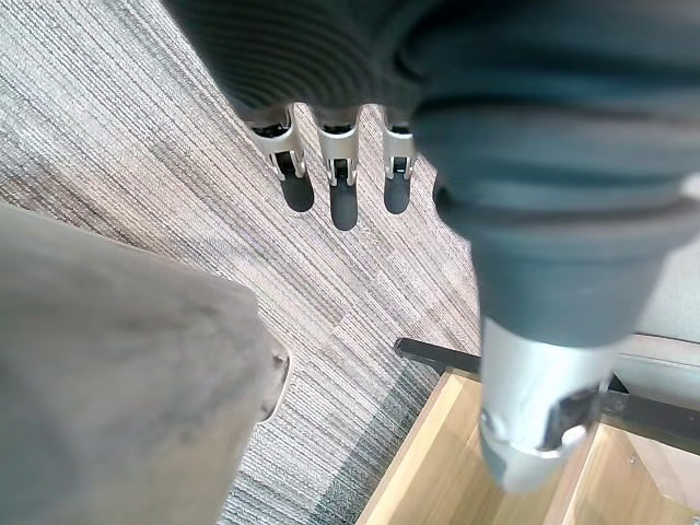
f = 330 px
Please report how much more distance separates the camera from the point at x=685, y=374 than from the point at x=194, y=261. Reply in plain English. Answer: The range offset of the point at x=685, y=374 beyond the point at x=194, y=261 is 11.5 cm.
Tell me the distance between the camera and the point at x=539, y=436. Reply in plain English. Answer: From the viewpoint of this photo, the point at x=539, y=436 is 8.1 cm away.
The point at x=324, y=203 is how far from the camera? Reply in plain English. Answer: The distance between the lens and the point at x=324, y=203 is 43.2 cm.
